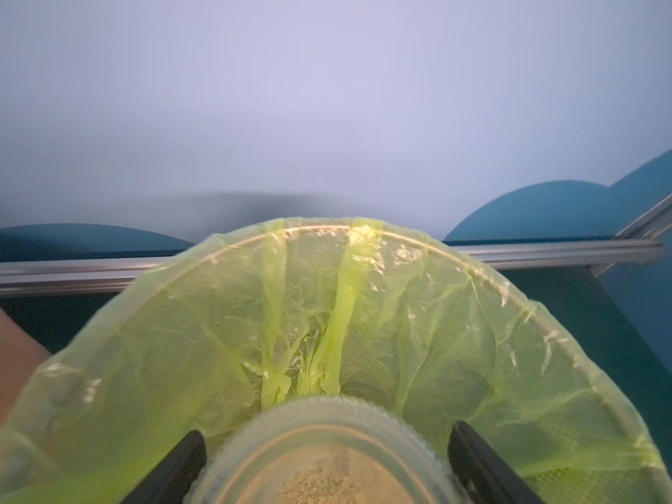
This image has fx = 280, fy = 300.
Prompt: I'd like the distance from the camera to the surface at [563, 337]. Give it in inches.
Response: 5.8 in

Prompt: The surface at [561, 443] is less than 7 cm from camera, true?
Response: No

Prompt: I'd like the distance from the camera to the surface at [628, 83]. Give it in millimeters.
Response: 317 mm

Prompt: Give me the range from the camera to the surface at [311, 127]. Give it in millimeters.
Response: 294 mm

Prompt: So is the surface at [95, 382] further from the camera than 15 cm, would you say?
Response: No

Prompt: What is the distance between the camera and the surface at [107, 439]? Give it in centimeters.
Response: 11.4 cm

